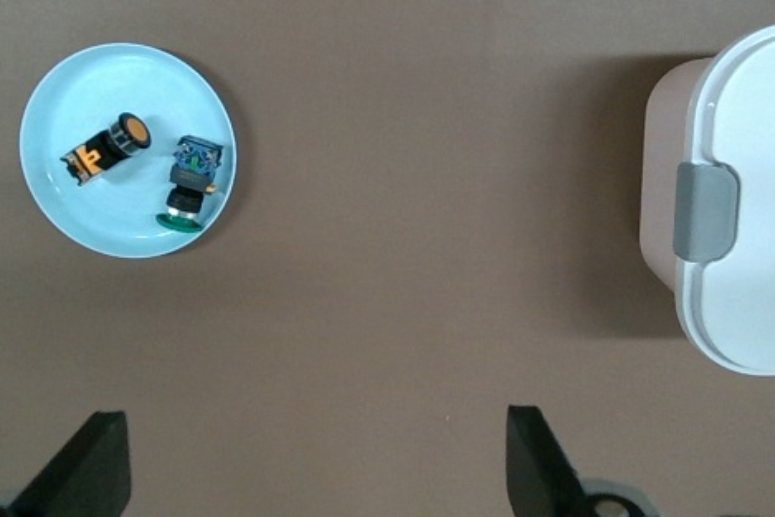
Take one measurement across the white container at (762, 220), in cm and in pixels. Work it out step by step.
Actual size ~ 22.8 cm
Opposite edges: (762, 30), (762, 374)
Size in pixels = 374 - 30 = 344 px
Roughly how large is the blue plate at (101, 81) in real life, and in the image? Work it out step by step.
Actual size ~ 18.4 cm
Opposite edges: (20, 150), (235, 150)
Size in pixels = 235 - 20 = 215 px
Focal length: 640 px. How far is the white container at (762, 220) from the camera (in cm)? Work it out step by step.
Distance from the camera = focal length * actual size / size in pixels = 640 * 22.8 / 344 = 42.4 cm
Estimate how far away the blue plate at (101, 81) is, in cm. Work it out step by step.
Distance from the camera = focal length * actual size / size in pixels = 640 * 18.4 / 215 = 54.8 cm
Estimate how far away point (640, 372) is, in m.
0.60
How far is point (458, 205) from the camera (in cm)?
57.0
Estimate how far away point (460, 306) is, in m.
0.59
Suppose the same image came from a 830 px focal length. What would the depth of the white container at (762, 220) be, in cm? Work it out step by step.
Distance from the camera = focal length * actual size / size in pixels = 830 * 22.8 / 344 = 55.0 cm
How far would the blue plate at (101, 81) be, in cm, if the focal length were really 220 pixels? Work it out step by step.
Distance from the camera = focal length * actual size / size in pixels = 220 * 18.4 / 215 = 18.8 cm
